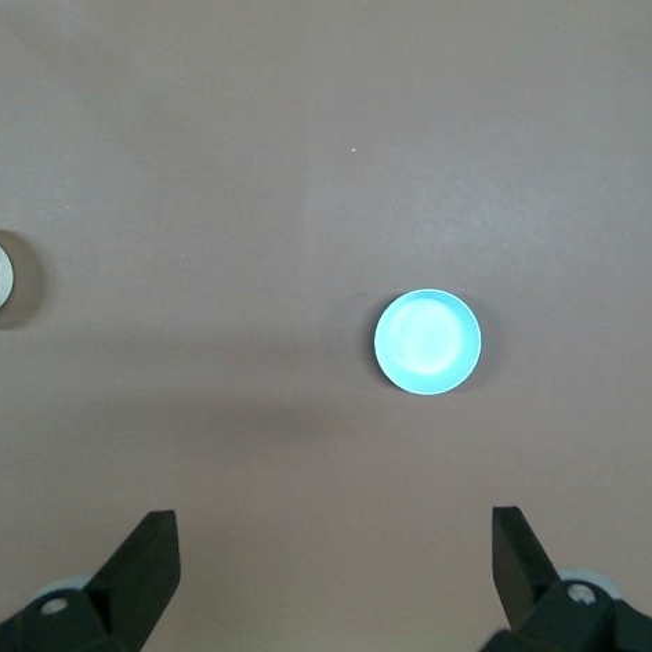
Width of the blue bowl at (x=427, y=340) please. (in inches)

around 4.8 inches

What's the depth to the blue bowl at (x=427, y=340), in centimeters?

around 64.1 centimeters

